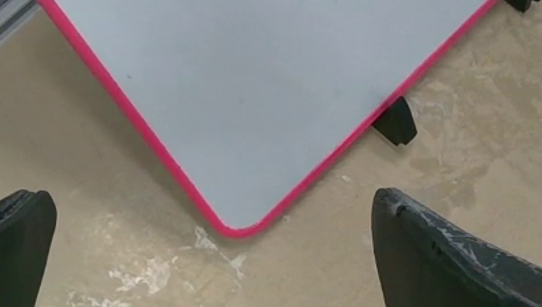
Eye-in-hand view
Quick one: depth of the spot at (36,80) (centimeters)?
38.0

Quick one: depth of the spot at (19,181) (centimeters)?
36.0

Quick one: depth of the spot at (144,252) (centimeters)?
35.8

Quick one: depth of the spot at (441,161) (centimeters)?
40.0

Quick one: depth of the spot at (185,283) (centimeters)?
35.6

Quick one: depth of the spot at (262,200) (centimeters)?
34.7

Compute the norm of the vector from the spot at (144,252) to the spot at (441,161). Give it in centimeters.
20.2

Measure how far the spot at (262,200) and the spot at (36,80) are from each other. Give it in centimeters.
17.1

